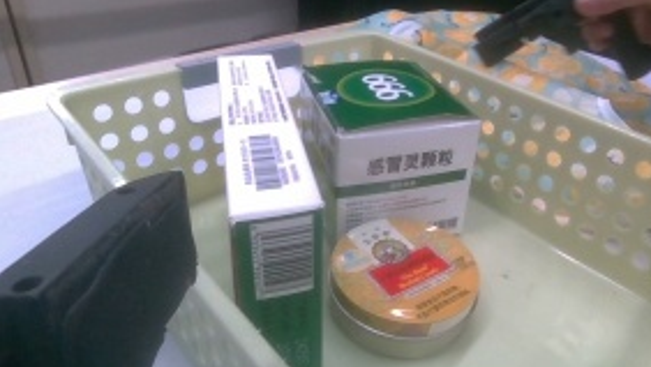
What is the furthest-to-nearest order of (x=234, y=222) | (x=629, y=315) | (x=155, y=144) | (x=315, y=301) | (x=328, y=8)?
(x=328, y=8) → (x=155, y=144) → (x=629, y=315) → (x=315, y=301) → (x=234, y=222)

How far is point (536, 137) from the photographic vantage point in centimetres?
26.9

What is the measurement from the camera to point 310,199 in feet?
0.518

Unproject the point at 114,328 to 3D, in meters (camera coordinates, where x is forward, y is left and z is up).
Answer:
(0.070, 0.027, -0.019)

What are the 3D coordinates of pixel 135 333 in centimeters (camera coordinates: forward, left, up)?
(7.5, 2.7, -2.1)

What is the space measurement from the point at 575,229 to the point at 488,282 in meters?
0.060

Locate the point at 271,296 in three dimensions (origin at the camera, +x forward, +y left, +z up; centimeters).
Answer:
(17.0, 1.7, -3.7)

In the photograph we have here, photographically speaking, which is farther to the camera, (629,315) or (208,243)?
(208,243)

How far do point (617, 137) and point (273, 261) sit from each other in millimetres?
182

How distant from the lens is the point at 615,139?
235 mm

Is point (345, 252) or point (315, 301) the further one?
point (345, 252)

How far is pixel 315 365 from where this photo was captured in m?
0.196

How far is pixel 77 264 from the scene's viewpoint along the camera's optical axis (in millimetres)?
64

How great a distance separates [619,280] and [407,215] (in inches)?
4.66

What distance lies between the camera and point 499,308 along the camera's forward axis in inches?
9.62

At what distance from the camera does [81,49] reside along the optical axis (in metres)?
1.503

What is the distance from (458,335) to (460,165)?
0.282 ft

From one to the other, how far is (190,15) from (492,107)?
1.572 metres

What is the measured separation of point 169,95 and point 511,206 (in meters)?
0.207

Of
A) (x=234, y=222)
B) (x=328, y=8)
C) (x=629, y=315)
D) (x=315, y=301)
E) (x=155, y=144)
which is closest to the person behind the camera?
(x=234, y=222)

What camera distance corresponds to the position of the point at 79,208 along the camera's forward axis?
0.309 metres

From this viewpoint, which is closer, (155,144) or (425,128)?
(425,128)

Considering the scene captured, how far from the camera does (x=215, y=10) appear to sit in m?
1.729
